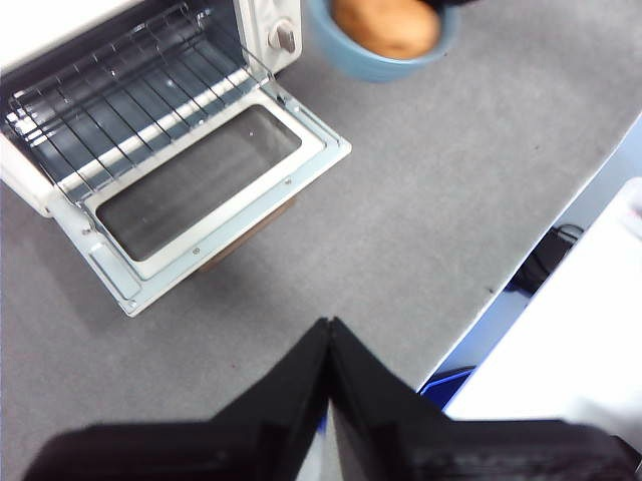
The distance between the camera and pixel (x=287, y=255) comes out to 50.3 centimetres.
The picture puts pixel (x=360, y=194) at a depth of 53.8 centimetres.
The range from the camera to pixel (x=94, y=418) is 42.6 centimetres.
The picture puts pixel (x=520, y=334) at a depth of 47.2 centimetres.
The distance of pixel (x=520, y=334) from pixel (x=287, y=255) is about 25.8 centimetres.
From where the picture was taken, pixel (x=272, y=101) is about 54.8 centimetres away.
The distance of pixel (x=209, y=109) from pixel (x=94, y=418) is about 34.9 centimetres.
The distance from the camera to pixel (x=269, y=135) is 57.1 centimetres.
